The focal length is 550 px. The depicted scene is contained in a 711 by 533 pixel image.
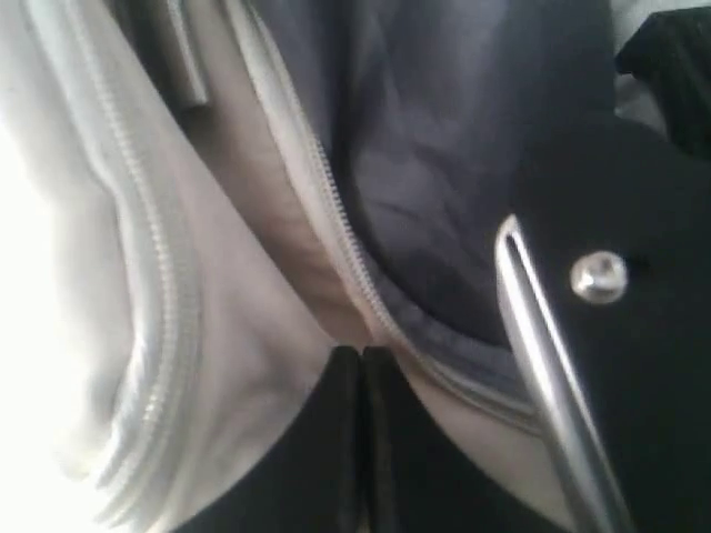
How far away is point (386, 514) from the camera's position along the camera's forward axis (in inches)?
2.45

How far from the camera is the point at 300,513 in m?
0.062

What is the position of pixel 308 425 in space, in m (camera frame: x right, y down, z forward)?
(-0.007, 0.028, 0.084)

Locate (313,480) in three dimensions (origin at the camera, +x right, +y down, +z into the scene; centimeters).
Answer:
(-0.5, 3.0, 7.0)

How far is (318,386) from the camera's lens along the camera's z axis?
0.097 metres

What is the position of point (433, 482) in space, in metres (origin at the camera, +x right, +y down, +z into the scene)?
(0.010, 0.030, 0.069)

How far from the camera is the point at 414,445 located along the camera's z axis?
79 millimetres

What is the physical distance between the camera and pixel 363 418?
0.092 m

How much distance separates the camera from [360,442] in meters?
0.089

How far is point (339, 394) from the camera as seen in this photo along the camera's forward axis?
93 mm

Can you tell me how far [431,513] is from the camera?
0.062 metres

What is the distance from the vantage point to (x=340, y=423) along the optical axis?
85 mm
